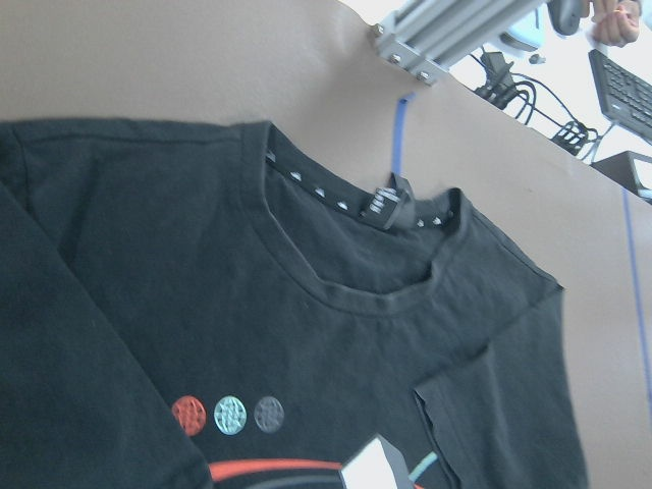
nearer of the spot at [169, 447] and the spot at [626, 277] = the spot at [169, 447]
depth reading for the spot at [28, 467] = 196 millimetres
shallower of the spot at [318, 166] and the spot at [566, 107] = the spot at [318, 166]
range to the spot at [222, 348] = 261 millimetres
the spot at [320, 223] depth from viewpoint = 318 millimetres
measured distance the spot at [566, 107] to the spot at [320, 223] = 695 millimetres
